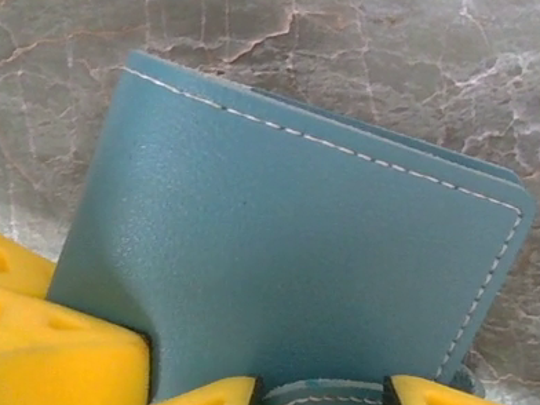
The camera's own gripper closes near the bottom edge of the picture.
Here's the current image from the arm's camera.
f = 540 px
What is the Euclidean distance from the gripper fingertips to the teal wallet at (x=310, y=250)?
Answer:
Around 3 cm, I'd say.
